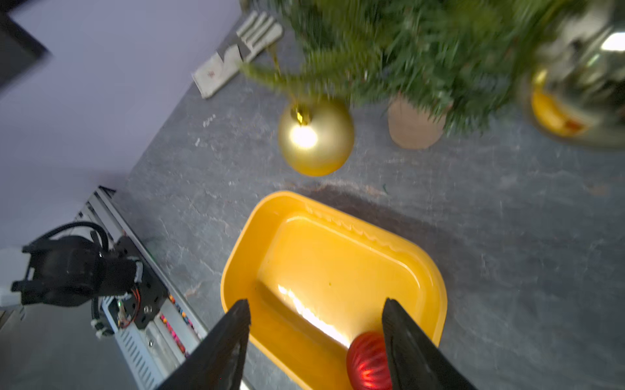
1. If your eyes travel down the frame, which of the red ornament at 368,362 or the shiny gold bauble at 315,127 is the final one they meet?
the red ornament
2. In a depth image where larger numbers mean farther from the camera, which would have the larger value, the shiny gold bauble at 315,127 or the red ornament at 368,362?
the red ornament
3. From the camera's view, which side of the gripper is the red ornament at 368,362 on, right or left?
right
